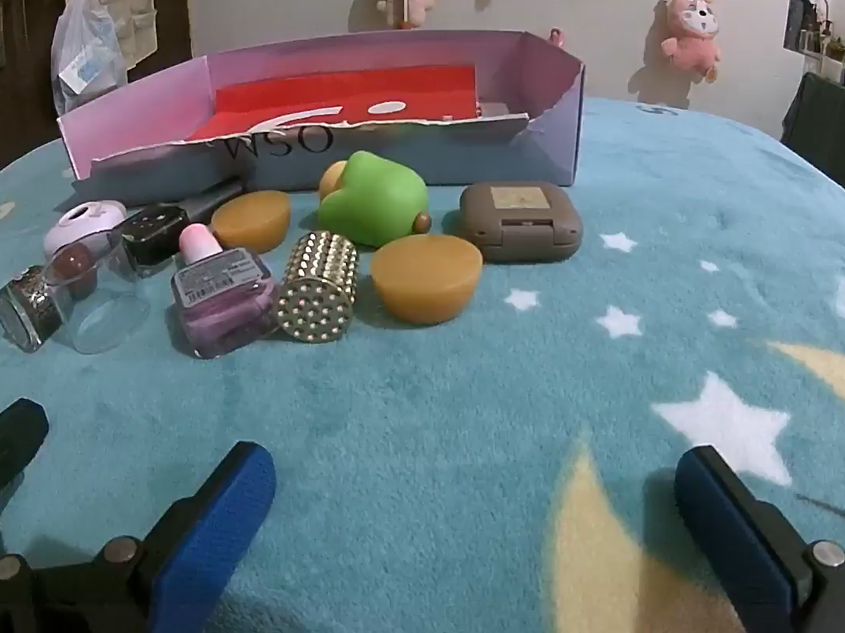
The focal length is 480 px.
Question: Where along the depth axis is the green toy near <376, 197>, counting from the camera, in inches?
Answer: 7.1 in

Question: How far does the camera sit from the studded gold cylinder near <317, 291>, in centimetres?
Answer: 14.0 cm

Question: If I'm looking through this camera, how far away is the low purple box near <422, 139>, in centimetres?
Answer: 22.3 cm

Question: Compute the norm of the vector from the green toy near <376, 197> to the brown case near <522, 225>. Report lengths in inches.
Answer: 2.3 in

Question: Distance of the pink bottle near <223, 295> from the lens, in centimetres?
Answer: 13.7 cm

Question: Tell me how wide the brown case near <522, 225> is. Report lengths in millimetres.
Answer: 48 mm

